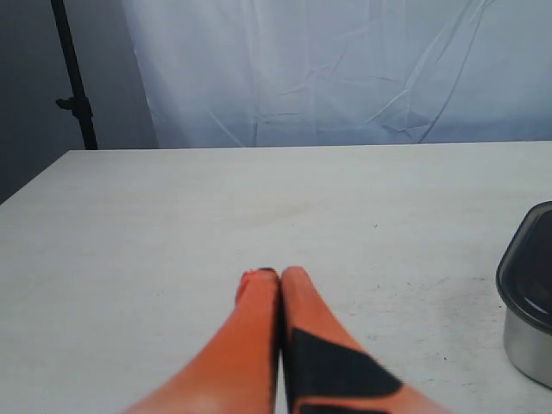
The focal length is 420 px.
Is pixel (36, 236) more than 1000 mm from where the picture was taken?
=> No
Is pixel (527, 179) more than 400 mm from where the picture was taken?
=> Yes
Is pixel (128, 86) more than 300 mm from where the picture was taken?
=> Yes
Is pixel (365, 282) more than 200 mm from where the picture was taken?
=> Yes
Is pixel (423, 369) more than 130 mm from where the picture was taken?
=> Yes
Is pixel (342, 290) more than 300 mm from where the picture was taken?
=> Yes
